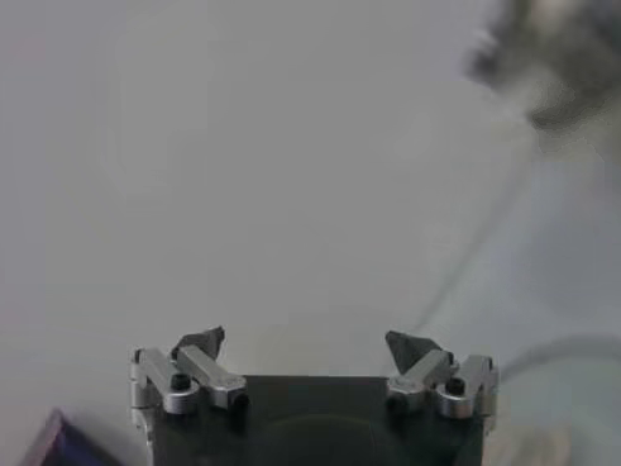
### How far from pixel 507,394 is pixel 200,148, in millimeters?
537 mm

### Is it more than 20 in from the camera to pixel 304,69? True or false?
true

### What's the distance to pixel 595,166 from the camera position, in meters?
0.458 m

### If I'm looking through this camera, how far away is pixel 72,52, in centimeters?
63.2 cm

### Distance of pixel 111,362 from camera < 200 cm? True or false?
true

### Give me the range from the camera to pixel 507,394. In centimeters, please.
44.6 cm

